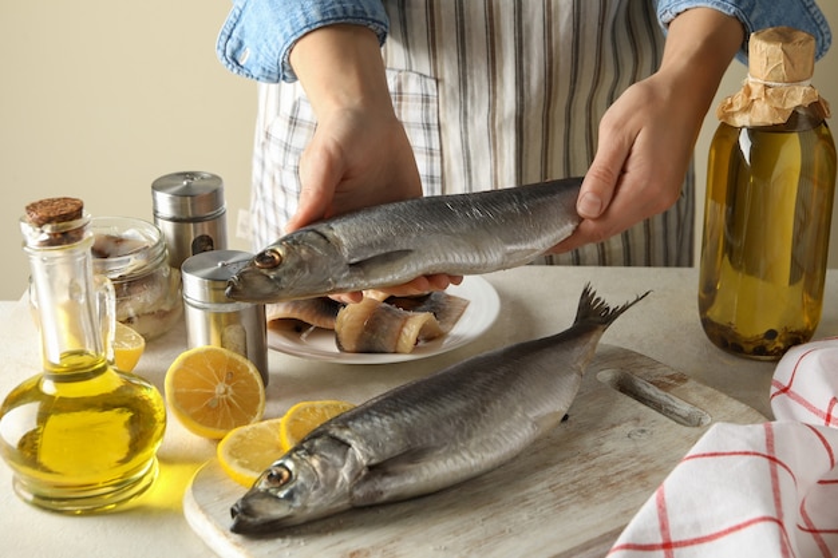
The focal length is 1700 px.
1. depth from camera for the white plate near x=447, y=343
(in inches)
Its depth is about 50.4 in.
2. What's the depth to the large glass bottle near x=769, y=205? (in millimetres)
About 1225 mm.
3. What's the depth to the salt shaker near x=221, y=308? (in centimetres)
It's roughly 120.4 cm from the lens.
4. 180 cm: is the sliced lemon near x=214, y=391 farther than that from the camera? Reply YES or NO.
NO
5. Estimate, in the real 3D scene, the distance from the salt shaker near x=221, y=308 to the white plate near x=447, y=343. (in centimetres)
Best guess: 18.0 cm.
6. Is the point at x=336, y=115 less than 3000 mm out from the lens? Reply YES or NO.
YES
